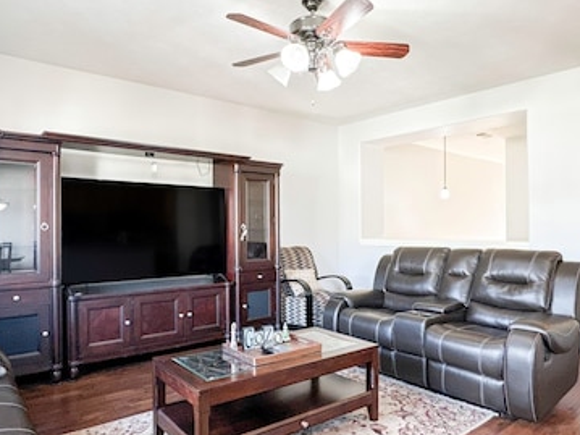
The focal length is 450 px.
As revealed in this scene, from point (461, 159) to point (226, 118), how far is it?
517 cm

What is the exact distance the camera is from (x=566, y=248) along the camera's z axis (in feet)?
13.3

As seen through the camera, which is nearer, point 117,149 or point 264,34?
point 264,34

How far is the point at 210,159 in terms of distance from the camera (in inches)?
182

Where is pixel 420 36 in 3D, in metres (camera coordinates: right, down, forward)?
(0.98, -1.35, 3.38)

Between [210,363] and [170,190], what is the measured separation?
2.25m

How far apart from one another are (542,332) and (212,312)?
2.83m

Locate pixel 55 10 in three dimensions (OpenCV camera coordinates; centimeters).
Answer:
(-153, -135, 300)

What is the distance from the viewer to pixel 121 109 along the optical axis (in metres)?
4.38

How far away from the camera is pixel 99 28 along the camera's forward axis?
10.7 feet

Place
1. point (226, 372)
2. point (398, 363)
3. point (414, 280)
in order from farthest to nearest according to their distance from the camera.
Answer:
point (414, 280)
point (398, 363)
point (226, 372)

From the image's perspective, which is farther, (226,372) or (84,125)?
(84,125)

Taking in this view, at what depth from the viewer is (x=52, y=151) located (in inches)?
140

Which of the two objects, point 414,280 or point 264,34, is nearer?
point 264,34

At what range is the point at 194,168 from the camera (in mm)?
4788

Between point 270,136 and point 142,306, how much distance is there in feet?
8.57

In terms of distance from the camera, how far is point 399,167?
23.9 ft

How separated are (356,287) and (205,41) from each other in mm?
3816

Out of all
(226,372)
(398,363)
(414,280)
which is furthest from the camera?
(414,280)

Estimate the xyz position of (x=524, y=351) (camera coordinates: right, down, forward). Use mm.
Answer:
(1382, 792, 2603)

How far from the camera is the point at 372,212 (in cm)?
618

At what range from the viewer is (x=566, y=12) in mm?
2983

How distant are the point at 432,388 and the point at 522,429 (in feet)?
2.08
